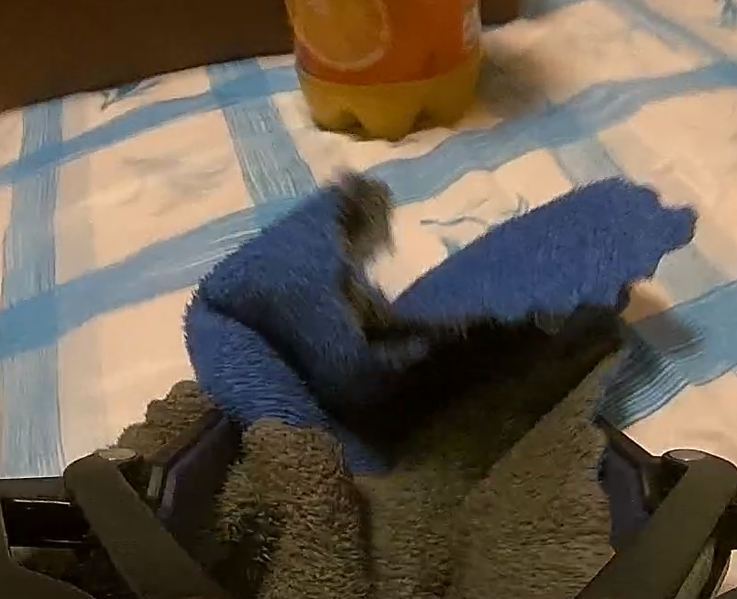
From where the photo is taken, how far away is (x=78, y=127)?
333 mm

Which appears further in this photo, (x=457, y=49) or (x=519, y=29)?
(x=519, y=29)

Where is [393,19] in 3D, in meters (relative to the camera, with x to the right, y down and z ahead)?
(0.009, -0.107, 0.249)

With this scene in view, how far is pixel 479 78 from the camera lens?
1.001 ft

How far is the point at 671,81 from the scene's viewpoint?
0.28 metres

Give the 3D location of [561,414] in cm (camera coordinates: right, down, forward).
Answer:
(3.8, 2.3, 13.1)

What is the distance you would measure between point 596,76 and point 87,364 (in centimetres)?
24.7

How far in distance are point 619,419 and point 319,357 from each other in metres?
0.09

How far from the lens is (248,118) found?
0.31 metres

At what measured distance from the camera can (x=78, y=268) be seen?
0.833ft

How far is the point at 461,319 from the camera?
139 mm

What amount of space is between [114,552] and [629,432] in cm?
14.2

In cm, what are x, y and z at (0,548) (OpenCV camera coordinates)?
(-4.1, 2.8, 6.5)

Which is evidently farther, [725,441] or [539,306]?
[725,441]

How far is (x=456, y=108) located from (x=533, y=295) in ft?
0.55

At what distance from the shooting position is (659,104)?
10.61 inches

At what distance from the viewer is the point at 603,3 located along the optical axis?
13.72 inches

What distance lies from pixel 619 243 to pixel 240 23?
0.26 m

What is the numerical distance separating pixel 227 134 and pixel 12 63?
0.16 meters

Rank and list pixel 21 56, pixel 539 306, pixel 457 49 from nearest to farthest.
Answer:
pixel 539 306 < pixel 457 49 < pixel 21 56

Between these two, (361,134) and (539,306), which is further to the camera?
(361,134)

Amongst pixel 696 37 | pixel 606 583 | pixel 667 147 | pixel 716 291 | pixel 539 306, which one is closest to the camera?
pixel 606 583

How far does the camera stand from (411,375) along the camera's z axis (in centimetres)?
14.0
